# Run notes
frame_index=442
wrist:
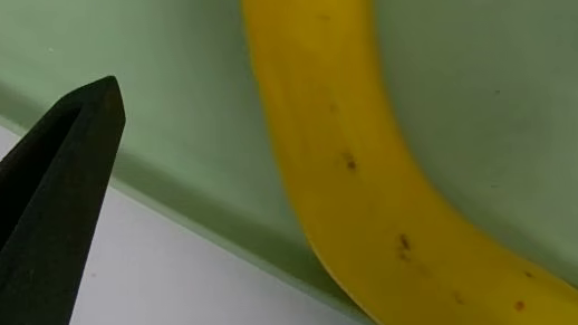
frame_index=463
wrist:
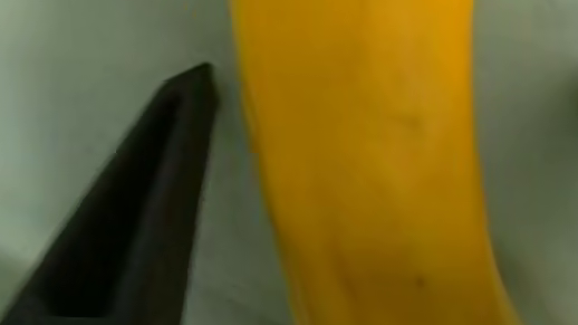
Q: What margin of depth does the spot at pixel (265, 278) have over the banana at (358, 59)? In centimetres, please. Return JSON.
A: {"value_cm": 5.2}
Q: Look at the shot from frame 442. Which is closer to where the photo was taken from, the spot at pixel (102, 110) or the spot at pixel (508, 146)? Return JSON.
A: {"value": "spot at pixel (102, 110)"}
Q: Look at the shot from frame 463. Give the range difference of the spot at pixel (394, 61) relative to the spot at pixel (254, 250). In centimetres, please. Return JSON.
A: {"value_cm": -5.0}
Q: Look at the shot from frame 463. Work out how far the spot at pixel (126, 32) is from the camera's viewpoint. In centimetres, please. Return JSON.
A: {"value_cm": 11.9}
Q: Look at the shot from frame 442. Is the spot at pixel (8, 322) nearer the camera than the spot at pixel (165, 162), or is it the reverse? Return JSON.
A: {"value": "spot at pixel (8, 322)"}
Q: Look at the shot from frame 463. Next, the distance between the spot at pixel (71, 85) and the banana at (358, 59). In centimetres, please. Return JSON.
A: {"value_cm": 6.2}
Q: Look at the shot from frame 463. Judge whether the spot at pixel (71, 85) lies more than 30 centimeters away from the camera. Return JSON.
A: {"value": false}
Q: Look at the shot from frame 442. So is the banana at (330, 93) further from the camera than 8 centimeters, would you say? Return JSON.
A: {"value": true}
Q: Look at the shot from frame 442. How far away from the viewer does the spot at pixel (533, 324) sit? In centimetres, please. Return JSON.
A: {"value_cm": 17.0}
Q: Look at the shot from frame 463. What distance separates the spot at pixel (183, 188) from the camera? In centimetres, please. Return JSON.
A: {"value_cm": 9.8}
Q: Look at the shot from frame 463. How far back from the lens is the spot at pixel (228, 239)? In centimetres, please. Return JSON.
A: {"value_cm": 12.8}
